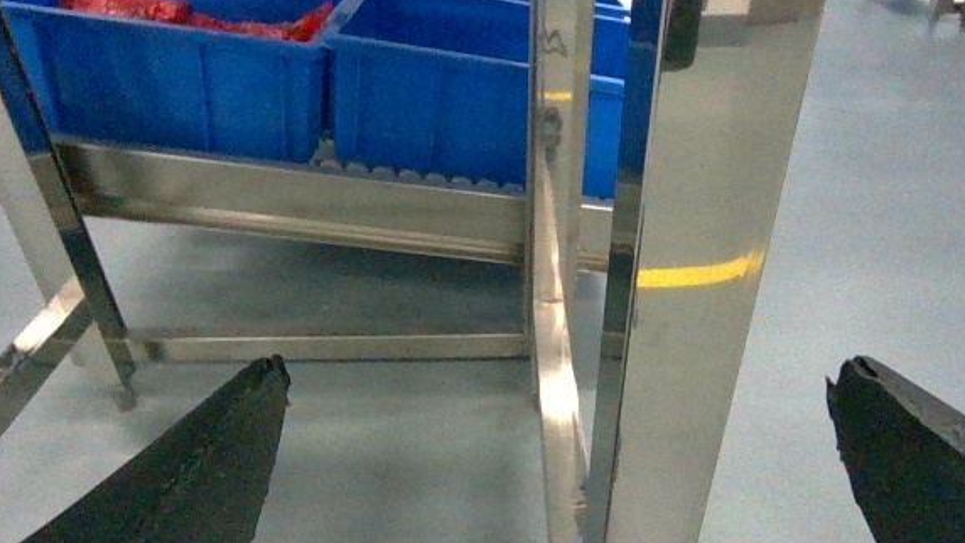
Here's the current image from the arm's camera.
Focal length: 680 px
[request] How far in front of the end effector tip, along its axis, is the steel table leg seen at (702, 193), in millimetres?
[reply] Still 90 millimetres.
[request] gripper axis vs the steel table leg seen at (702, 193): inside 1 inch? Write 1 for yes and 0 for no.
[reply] 0
